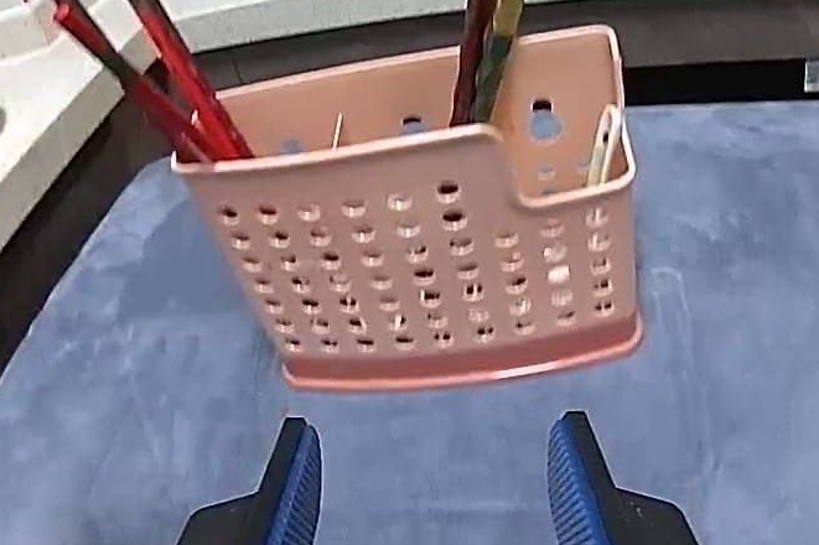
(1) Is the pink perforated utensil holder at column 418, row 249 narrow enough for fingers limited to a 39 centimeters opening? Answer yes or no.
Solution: yes
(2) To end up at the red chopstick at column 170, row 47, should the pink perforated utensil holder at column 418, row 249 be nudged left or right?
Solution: left
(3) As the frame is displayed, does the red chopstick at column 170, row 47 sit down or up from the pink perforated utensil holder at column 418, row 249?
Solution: up
